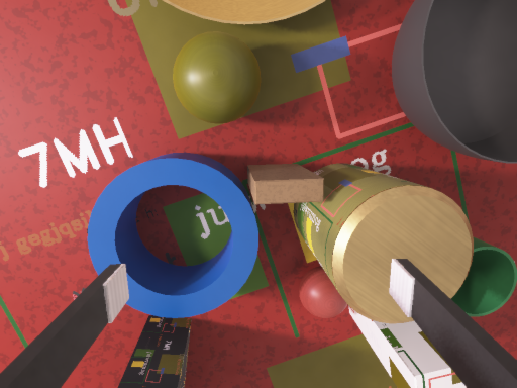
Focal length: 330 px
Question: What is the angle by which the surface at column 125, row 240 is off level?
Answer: 90°.

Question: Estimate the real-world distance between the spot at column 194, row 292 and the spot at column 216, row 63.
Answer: 147 mm.

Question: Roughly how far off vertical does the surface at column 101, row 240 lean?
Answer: 90°.

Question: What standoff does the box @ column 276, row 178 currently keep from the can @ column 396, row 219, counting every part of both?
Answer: 4 mm.

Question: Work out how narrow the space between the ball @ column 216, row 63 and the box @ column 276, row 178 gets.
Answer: 35 mm.

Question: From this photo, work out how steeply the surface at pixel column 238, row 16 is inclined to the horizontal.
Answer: 43°.

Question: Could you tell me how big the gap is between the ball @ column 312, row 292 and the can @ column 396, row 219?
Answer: 9 mm.

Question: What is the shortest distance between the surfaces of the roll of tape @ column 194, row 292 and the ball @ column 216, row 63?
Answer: 25 mm.

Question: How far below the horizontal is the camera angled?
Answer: 78°.

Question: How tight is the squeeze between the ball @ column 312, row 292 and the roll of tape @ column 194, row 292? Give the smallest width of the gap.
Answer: 48 mm.

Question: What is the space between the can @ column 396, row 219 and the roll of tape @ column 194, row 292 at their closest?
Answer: 32 mm.

